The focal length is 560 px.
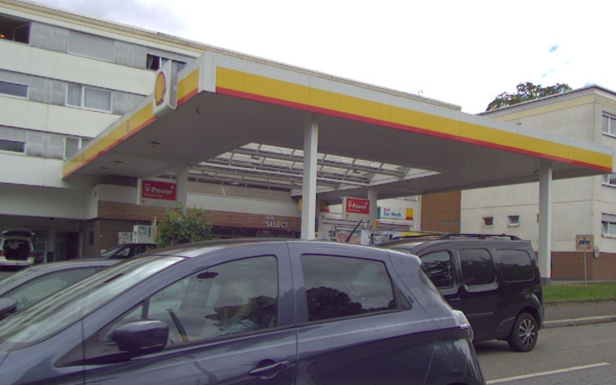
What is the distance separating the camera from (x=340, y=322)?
346cm

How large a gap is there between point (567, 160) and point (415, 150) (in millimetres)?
5274

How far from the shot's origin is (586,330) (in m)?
11.3

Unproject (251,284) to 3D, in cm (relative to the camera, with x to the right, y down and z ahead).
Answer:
(-30, 47, 296)

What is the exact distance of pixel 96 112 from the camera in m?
29.7

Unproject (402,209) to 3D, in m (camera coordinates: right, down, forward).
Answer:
(6.81, 1.23, 41.29)

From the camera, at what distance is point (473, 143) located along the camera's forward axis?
19742 mm

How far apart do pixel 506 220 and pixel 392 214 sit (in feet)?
27.2

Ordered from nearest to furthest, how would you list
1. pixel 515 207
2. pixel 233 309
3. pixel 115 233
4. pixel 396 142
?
pixel 233 309 → pixel 396 142 → pixel 115 233 → pixel 515 207

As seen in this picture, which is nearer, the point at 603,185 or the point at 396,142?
the point at 396,142

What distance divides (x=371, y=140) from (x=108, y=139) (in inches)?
365

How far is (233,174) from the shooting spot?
29.5 metres

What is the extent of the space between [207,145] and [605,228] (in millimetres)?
23494

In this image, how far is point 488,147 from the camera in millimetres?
20306

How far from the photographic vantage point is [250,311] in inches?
115

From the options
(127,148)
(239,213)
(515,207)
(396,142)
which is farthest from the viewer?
(515,207)

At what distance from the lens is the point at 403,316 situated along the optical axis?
341 cm

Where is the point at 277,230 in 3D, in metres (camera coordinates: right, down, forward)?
(-1.82, 2.19, 33.36)

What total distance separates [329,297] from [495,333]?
43.3 inches

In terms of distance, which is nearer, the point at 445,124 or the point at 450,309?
the point at 450,309

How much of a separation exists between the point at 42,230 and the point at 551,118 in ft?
98.9

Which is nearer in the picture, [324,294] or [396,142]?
[324,294]

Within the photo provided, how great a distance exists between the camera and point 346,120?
16842 millimetres
